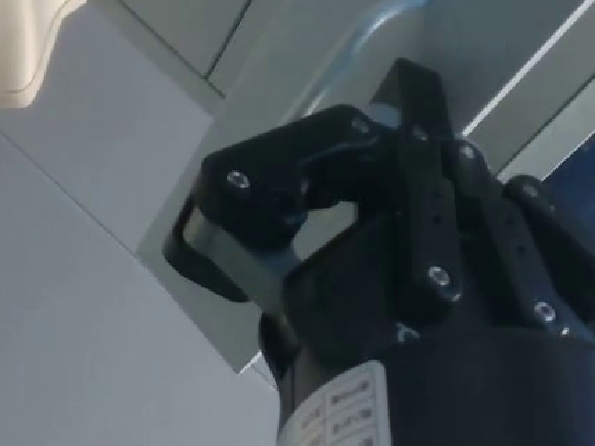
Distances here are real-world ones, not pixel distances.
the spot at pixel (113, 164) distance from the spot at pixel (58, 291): 8 inches.
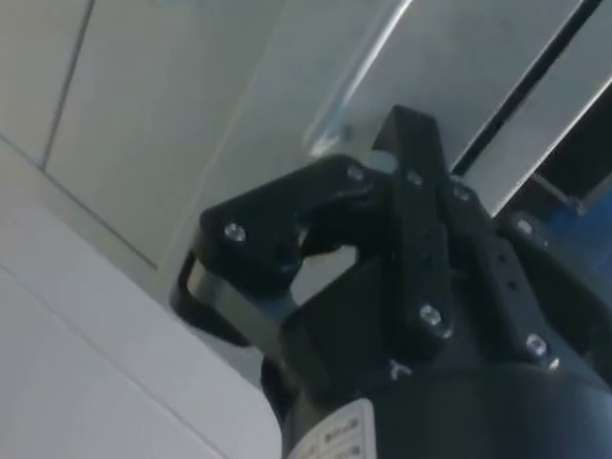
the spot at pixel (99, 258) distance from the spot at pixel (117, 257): 34 inches.
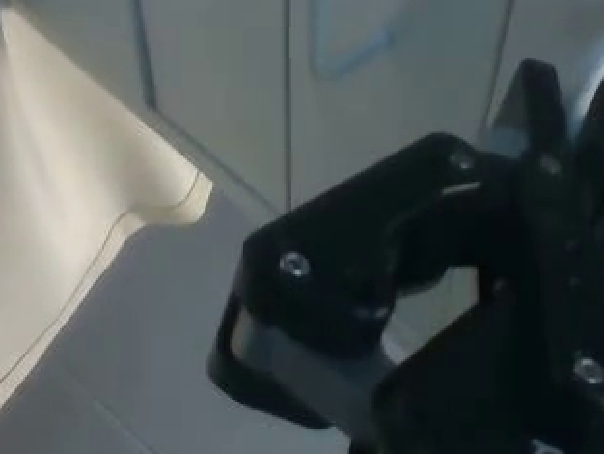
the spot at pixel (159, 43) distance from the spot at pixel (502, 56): 7 inches.
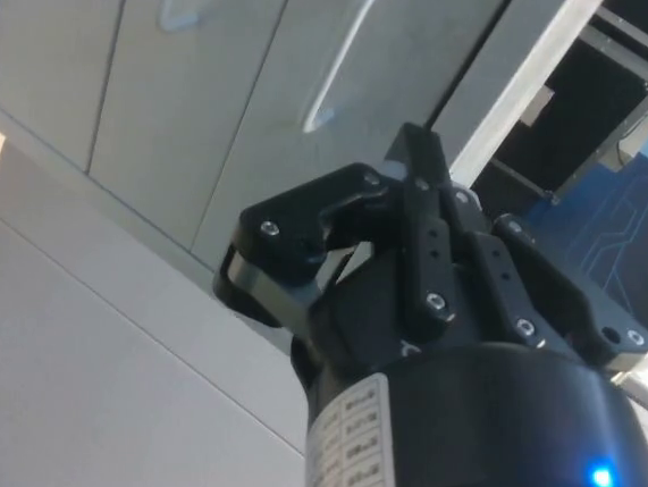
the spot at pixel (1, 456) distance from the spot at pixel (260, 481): 16 inches.
